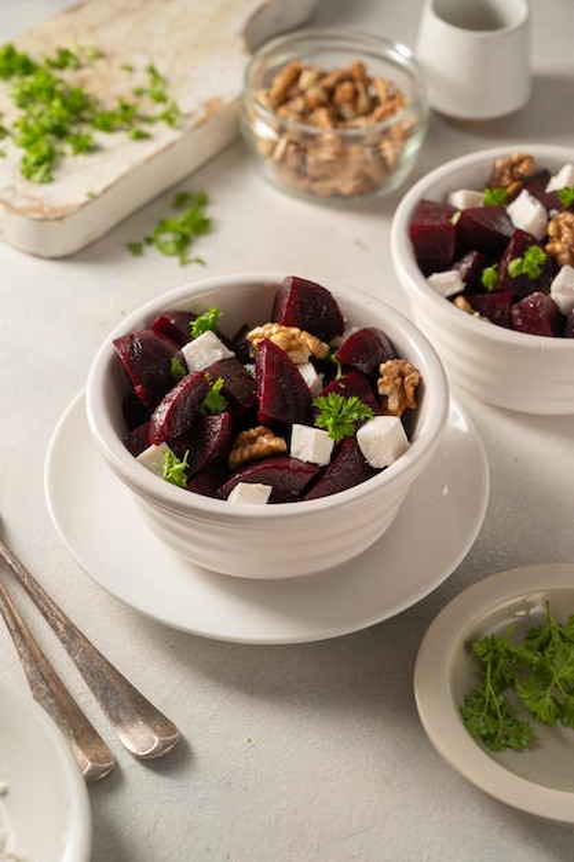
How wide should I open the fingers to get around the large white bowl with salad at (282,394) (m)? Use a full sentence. The estimated width of the large white bowl with salad at (282,394) is 0.142 m.
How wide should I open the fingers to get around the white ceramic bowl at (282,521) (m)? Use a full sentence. The estimated width of the white ceramic bowl at (282,521) is 0.130 m.
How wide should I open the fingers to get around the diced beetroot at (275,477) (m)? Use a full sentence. The estimated width of the diced beetroot at (275,477) is 0.018 m.
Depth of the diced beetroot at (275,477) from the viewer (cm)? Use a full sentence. The diced beetroot at (275,477) lies at roughly 67.4 cm from the camera.
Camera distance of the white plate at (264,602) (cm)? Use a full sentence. The distance between the lens and the white plate at (264,602) is 69.3 cm.
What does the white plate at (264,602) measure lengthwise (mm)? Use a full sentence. Based on the photo, the length of the white plate at (264,602) is estimated at 162 mm.
